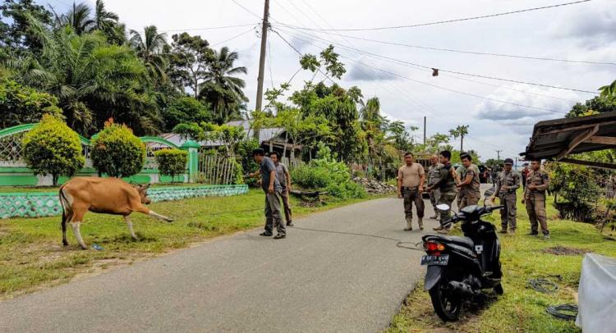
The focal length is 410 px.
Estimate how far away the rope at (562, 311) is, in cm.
423.8
